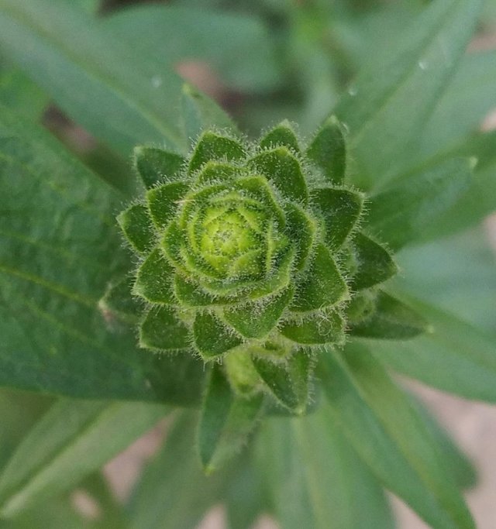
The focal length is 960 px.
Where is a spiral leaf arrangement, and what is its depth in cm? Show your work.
Location: (258, 262)
Edge pixels: (153, 148), (332, 345)
Size in pixels = √((332 - 153)² + (345 - 148)²) = 266 px
Physical size ≈ 3.2 cm
Distance = focal length · physical size / size in pixels = 960 · 3.2 / 266 = 11.5 cm
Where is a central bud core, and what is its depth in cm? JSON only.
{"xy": [232, 238], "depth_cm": 11.0}
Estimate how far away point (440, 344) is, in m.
0.160
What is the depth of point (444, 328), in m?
0.160
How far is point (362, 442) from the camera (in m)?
0.149
